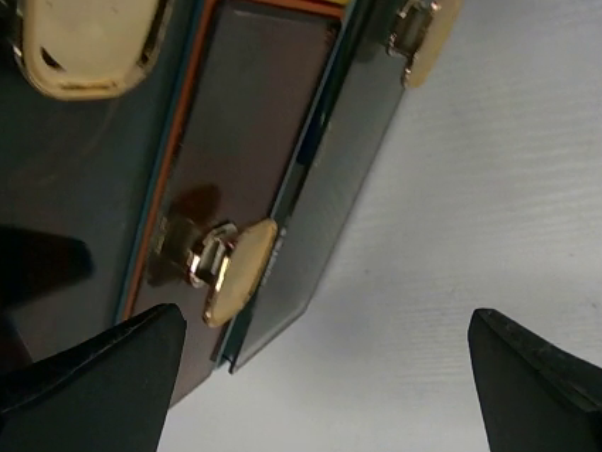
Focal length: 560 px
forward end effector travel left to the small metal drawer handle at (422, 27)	10.8 cm
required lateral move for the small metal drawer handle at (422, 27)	Right
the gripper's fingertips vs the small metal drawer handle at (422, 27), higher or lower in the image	Lower
